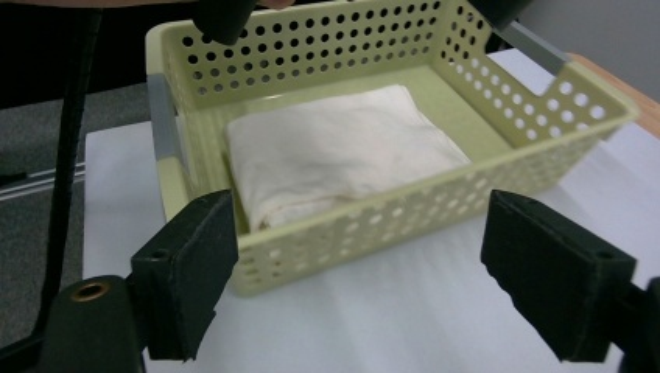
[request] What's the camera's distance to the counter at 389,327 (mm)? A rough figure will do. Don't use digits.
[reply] Two hundred seven millimetres.
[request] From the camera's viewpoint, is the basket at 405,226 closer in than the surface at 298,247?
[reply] No.
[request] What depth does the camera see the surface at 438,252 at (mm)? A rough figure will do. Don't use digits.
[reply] Two hundred forty millimetres.
